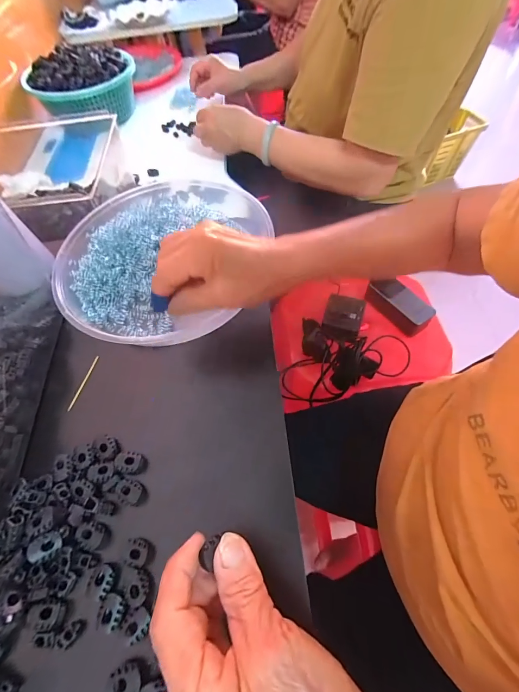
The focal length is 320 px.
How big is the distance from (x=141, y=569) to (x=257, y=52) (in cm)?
150.6

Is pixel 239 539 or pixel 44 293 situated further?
pixel 44 293

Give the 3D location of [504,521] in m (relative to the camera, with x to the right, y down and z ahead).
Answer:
(0.172, 0.124, 0.225)

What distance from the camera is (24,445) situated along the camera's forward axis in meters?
0.268

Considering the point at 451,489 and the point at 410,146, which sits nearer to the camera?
the point at 451,489

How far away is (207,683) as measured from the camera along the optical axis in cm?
13.1

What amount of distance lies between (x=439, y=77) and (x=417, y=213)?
285 mm

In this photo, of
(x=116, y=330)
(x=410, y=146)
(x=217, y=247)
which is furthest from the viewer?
(x=410, y=146)

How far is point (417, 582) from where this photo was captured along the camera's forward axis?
0.284m

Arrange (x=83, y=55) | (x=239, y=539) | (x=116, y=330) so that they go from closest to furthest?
(x=239, y=539) → (x=116, y=330) → (x=83, y=55)

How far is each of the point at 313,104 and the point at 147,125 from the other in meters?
0.534

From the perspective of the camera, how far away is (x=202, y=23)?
2.863ft

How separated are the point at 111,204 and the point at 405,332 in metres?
0.538

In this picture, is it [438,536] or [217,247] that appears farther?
[438,536]

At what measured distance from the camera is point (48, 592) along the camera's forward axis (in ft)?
0.739

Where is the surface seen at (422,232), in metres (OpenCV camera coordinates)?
(0.147, -0.102, 0.288)

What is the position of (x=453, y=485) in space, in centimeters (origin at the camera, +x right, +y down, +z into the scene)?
(16.2, 11.7, 26.8)

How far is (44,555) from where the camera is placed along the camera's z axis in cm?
22.9

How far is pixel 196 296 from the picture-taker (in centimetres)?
26.0

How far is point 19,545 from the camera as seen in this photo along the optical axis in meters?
0.232

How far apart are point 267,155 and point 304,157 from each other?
7.5 centimetres

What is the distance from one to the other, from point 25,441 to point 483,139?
2.637 m

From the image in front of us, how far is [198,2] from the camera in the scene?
3.154 feet
